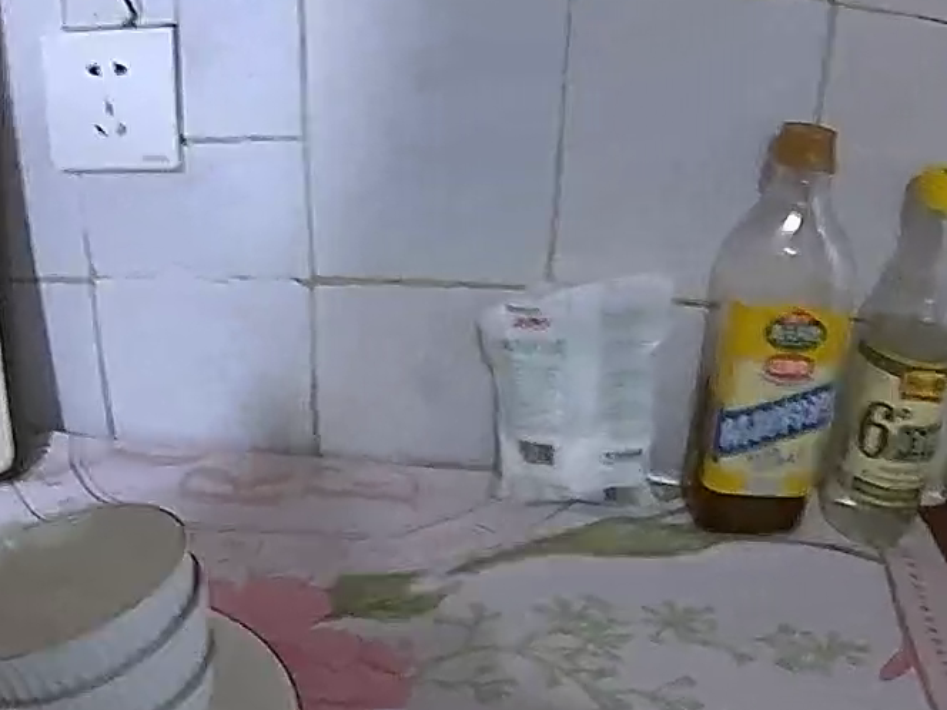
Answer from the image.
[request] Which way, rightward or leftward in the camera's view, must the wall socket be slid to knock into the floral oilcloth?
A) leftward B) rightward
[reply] B) rightward
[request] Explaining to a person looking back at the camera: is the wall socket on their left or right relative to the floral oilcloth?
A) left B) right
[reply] B) right
